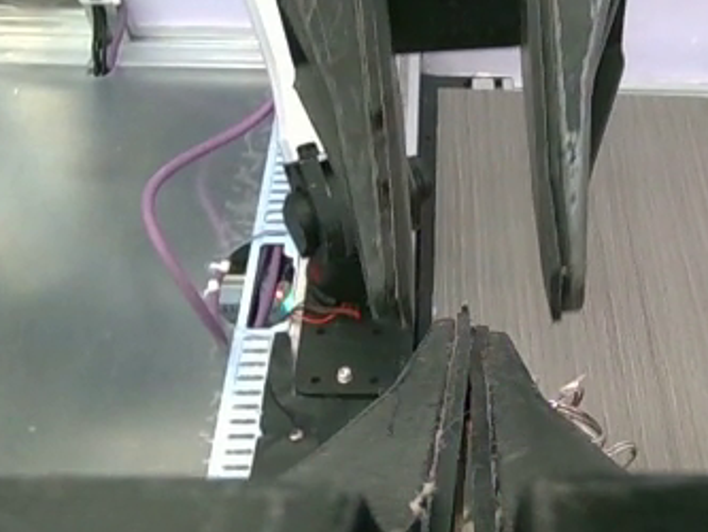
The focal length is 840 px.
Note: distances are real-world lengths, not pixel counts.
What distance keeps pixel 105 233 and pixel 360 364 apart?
242 millimetres

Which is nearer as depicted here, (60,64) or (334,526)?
(334,526)

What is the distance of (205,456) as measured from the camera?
0.560m

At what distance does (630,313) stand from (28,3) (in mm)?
677

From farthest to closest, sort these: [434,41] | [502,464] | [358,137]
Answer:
1. [434,41]
2. [358,137]
3. [502,464]

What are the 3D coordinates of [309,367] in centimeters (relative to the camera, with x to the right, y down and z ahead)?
(-2.9, 6.9, 58.8)

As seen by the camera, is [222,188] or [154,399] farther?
[222,188]

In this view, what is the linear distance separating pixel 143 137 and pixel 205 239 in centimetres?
13.8

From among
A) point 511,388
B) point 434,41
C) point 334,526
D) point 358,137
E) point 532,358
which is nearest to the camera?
point 334,526

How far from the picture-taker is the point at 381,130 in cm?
15.9

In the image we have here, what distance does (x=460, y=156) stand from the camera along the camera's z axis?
0.719 m

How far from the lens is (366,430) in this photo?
0.314ft

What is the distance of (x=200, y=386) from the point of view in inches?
23.32

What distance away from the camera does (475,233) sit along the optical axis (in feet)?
2.177

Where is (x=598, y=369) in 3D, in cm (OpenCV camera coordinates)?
(17.4, 7.4, 57.7)

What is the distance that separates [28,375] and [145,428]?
0.316ft

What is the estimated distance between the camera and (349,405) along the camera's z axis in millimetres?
572

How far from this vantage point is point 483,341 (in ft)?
0.436

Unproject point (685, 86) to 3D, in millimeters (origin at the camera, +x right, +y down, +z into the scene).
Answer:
(336, -183, 803)

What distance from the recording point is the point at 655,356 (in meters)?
0.579

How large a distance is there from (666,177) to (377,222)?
0.594m

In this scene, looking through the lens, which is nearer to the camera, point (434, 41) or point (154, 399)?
point (434, 41)

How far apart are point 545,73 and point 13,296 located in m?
0.577
